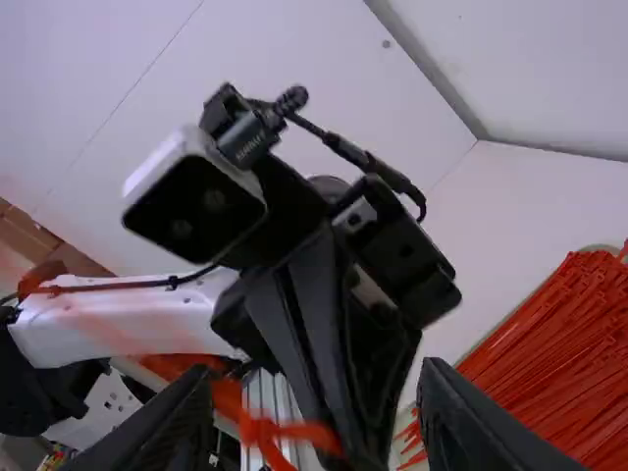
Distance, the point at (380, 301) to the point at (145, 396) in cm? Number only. 121.8
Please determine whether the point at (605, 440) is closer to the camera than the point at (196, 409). no
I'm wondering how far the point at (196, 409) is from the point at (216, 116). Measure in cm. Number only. 11.2
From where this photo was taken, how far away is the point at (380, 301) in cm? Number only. 16.1
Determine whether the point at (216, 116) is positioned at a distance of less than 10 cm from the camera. no
